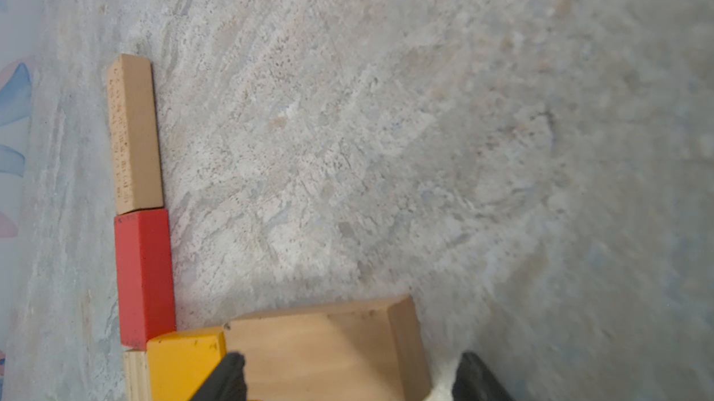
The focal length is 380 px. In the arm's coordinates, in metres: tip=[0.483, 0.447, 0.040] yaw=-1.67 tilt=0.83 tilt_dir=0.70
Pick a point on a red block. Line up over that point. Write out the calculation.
Red block: pixel (144, 257)
Where the gripper would land: (369, 366)
Error right in the picture ≈ -0.131 m
Error up in the picture ≈ 0.012 m
Picture right, in the arm's axes = (cos(yaw), sin(yaw)) = (cos(-1.67), sin(-1.67)) = (-0.099, -0.995)
Picture up, in the arm's axes = (-sin(yaw), cos(yaw)) = (0.995, -0.099)
Move = error right * picture right + error up * picture up = -0.131 * (-0.099, -0.995) + 0.012 * (0.995, -0.099) = (0.025, 0.129) m
New position = tip + move = (0.483, 0.447) + (0.025, 0.129) = (0.508, 0.576) m
Distance to move = sqrt(0.025^2 + 0.129^2) = 0.131 m
Lined up before the move (within 0.02 m)? 0.131 >= 0.02, so no
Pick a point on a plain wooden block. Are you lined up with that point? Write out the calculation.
Plain wooden block: pixel (338, 357)
Where the gripper would land: (369, 366)
Error right in the picture ≈ -0.011 m
Error up in the picture ≈ 0.000 m
Picture right, in the arm's axes = (cos(yaw), sin(yaw)) = (cos(-1.67), sin(-1.67)) = (-0.099, -0.995)
Picture up, in the arm's axes = (-sin(yaw), cos(yaw)) = (0.995, -0.099)
Move = error right * picture right + error up * picture up = -0.011 * (-0.099, -0.995) + 0.000 * (0.995, -0.099) = (0.001, 0.011) m
New position = tip + move = (0.483, 0.447) + (0.001, 0.011) = (0.484, 0.458) m
Distance to move = sqrt(0.001^2 + 0.011^2) = 0.011 m
Lined up (within 0.02 m)? 0.011 < 0.02, so yes
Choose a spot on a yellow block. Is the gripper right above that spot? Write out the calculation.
Yellow block: pixel (182, 354)
Where the gripper would land: (369, 366)
Error right in the picture ≈ -0.093 m
Error up in the picture ≈ -0.019 m (measured in the arm's xy plane; from this camera angle, the point appears above the landing spot)
Picture right, in the arm's axes = (cos(yaw), sin(yaw)) = (cos(-1.67), sin(-1.67)) = (-0.099, -0.995)
Picture up, in the arm's axes = (-sin(yaw), cos(yaw)) = (0.995, -0.099)
Move = error right * picture right + error up * picture up = -0.093 * (-0.099, -0.995) + (-0.019) * (0.995, -0.099) = (-0.010, 0.094) m
New position = tip + move = (0.483, 0.447) + (-0.010, 0.094) = (0.473, 0.541) m
Distance to move = sqrt((-0.010)^2 + 0.094^2) = 0.095 m
Lined up (within 0.02 m)? 0.095 >= 0.02, so no
